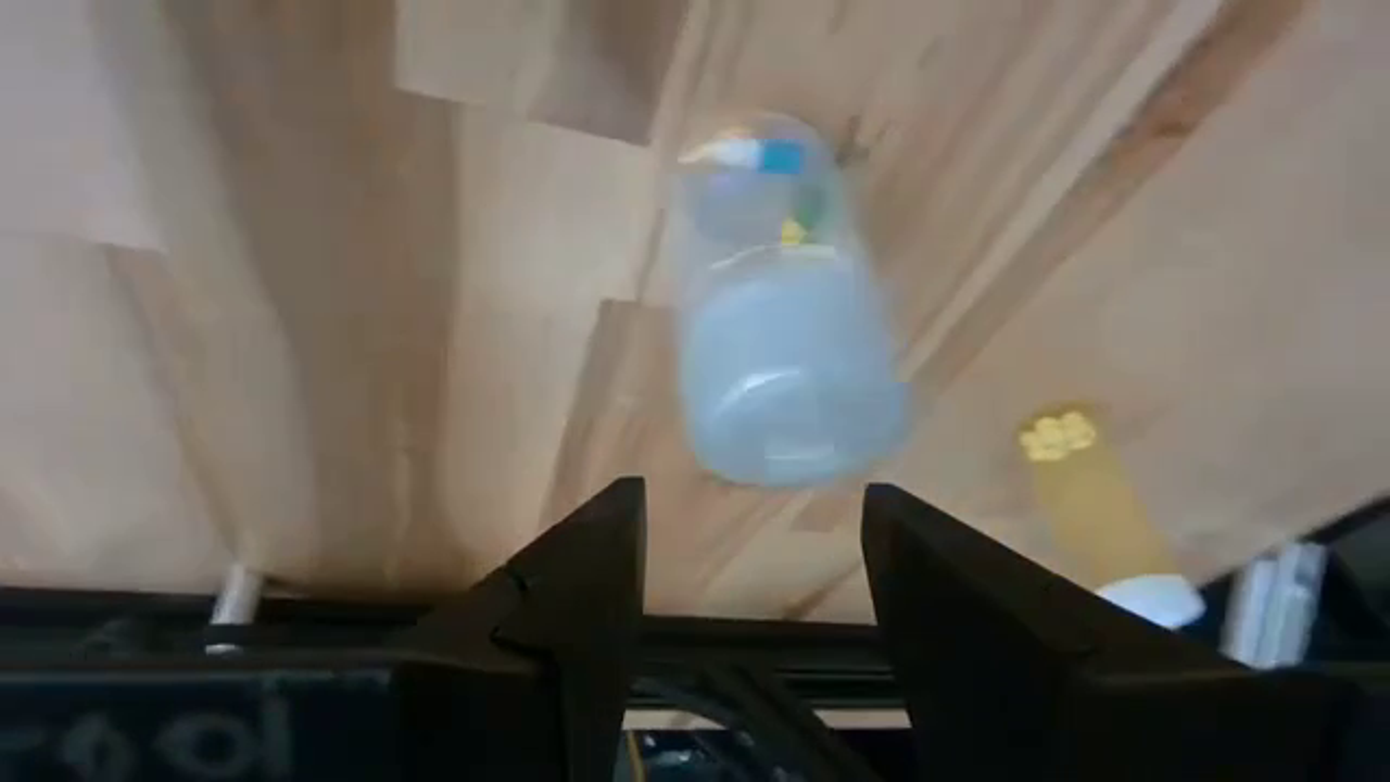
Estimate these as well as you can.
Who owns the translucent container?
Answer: I can't tell who owns it from the photo.
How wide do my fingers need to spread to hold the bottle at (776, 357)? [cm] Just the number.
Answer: 3.2
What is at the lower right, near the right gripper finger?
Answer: An amber tube with a white cap
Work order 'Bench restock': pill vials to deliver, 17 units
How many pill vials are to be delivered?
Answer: The work order says 17 units.
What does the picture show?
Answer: A black robot gripper is over a wooden surface with a translucent cup-like container and an amber tube with a white end.
